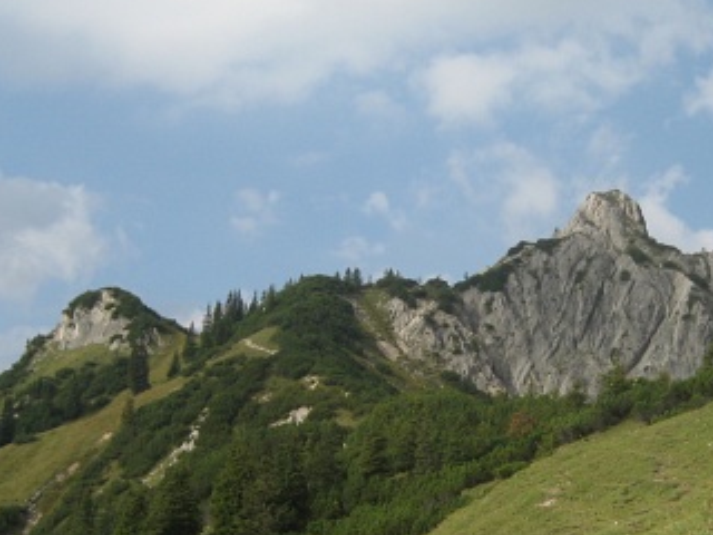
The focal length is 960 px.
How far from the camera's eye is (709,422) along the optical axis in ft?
231

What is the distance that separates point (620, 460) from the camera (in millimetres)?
67771

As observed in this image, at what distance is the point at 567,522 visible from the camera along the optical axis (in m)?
55.3

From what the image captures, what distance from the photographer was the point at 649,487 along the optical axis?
2292 inches

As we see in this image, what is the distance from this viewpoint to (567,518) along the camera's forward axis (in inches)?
2223

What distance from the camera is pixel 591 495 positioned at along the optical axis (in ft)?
198

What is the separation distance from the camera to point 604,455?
234 feet

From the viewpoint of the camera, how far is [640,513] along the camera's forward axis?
169ft

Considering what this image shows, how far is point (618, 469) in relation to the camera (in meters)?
65.2
